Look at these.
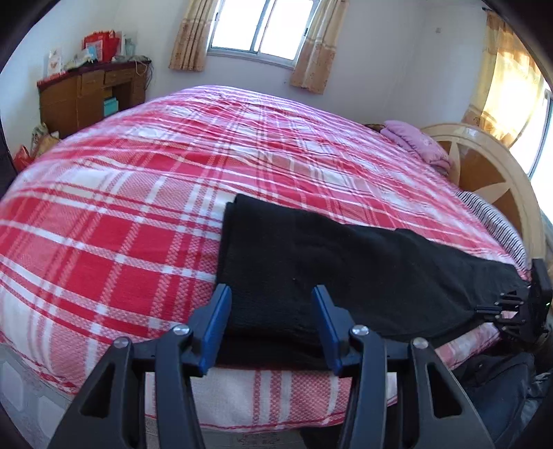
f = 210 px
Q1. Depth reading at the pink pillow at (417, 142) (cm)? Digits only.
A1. 111.1

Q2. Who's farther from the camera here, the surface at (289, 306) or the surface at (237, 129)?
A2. surface at (237, 129)

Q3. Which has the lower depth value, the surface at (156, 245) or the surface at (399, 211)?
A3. surface at (156, 245)

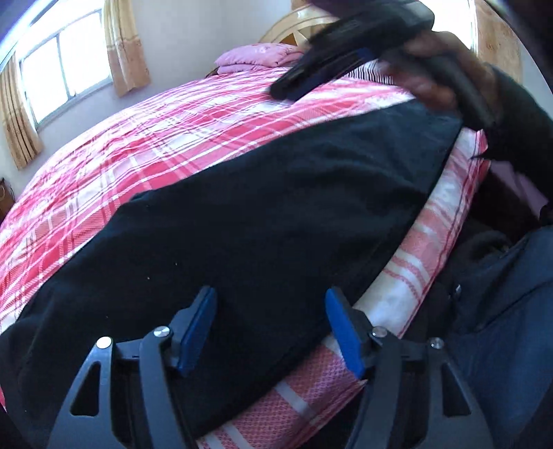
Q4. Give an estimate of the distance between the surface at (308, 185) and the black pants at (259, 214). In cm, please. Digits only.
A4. 5.1

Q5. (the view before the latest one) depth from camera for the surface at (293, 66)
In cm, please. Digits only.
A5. 169.7

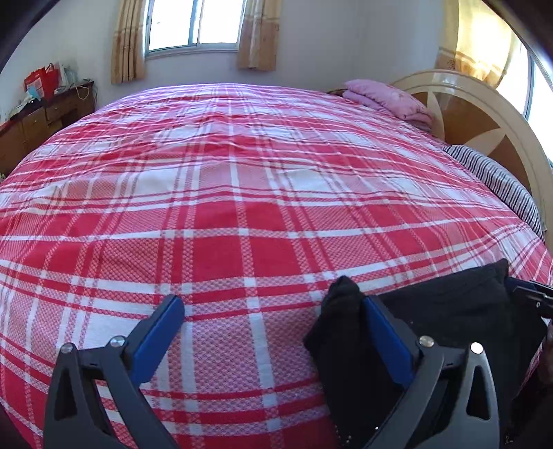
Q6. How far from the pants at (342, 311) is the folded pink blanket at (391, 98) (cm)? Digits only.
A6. 132.2

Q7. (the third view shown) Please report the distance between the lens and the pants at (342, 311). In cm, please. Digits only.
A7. 9.8

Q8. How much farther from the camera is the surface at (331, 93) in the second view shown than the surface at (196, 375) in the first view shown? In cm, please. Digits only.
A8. 38.0

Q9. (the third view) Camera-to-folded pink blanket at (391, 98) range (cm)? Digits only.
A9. 88.4

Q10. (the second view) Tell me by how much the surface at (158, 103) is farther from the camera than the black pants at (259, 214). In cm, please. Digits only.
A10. 51.4

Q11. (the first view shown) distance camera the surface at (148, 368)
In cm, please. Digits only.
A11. 6.1

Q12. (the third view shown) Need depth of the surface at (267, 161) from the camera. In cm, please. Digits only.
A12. 24.1

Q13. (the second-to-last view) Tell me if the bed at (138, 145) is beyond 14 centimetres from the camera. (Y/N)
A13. Y

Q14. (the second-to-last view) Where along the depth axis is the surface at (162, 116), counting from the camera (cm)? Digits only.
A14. 44.6

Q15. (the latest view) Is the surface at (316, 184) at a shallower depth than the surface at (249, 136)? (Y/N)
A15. Y

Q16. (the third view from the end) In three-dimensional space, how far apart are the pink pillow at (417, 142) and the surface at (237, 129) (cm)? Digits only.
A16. 138.3

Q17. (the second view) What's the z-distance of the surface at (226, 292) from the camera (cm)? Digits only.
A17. 12.3

